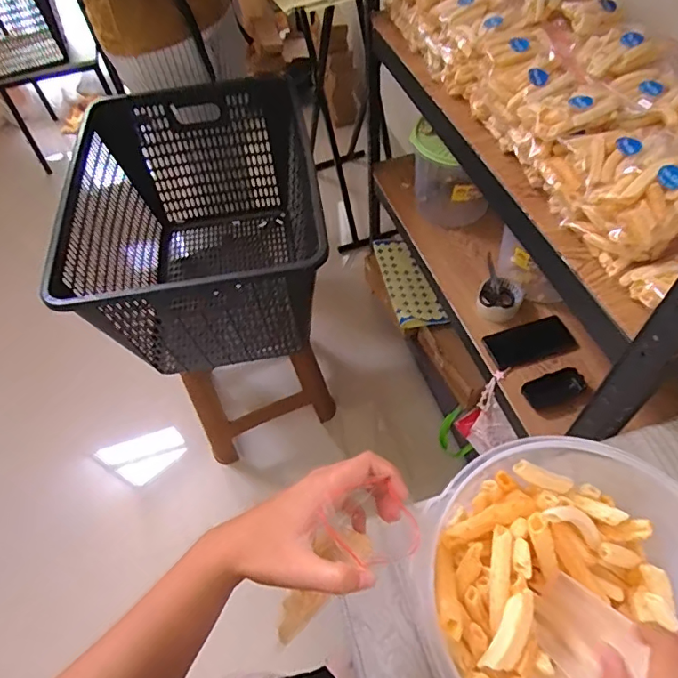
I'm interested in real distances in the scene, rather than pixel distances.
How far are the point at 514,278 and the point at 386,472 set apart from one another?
85.8 cm

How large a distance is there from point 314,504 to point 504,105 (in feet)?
2.051

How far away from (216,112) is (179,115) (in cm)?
8.5

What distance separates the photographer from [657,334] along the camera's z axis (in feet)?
1.668

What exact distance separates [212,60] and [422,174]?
0.642 m

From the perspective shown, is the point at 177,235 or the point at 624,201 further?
the point at 177,235

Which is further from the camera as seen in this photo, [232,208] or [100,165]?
[232,208]

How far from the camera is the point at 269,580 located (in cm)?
29.9

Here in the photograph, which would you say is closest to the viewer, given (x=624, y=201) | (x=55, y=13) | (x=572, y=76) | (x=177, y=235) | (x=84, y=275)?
(x=624, y=201)

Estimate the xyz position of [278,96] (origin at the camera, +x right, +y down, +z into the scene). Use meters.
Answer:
(-0.139, -0.554, 1.136)

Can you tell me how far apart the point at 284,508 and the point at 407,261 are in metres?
1.259

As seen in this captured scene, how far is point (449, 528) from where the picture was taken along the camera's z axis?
392 millimetres

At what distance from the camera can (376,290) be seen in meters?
1.550

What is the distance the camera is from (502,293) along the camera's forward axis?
1003 mm

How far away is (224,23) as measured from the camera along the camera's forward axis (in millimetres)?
1268

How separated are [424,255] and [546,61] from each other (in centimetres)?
50.1

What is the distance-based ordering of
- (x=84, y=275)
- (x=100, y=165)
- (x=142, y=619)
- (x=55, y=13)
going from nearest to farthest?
(x=142, y=619) < (x=84, y=275) < (x=100, y=165) < (x=55, y=13)

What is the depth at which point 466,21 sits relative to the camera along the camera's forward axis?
833mm

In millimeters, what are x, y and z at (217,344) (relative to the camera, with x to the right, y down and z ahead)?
(-229, 11, 938)

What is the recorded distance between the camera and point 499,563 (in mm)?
356

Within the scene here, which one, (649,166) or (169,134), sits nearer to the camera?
(649,166)

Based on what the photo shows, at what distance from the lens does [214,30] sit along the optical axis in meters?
1.272

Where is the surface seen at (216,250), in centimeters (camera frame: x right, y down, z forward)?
(-32.2, -23.3, 130.7)
